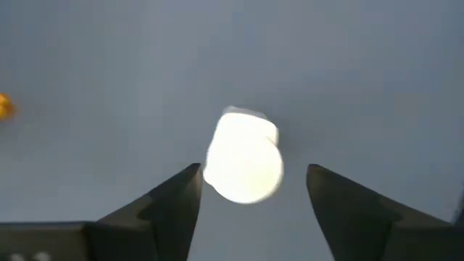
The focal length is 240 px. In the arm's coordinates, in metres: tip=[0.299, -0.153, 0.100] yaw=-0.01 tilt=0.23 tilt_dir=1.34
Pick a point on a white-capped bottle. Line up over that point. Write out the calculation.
White-capped bottle: pixel (244, 156)
Going straight down, the gripper lands at: (252, 167)
Gap right in the picture: about -0.004 m
Gap up in the picture: about 0.006 m
Picture right, in the arm's axes = (cos(yaw), sin(yaw)) = (cos(-0.01), sin(-0.01)) = (1.000, -0.010)
Picture up, in the arm's axes = (-sin(yaw), cos(yaw)) = (0.010, 1.000)
Move = gap right * picture right + gap up * picture up = -0.004 * (1.000, -0.010) + 0.006 * (0.010, 1.000) = (-0.004, 0.006) m
Goal = tip + move = (0.299, -0.153) + (-0.004, 0.006) = (0.295, -0.147) m
Length of the move = sqrt((-0.004)^2 + 0.006^2) = 0.007 m
Lined up before moving (within 0.02 m)? 0.007 < 0.02, so yes
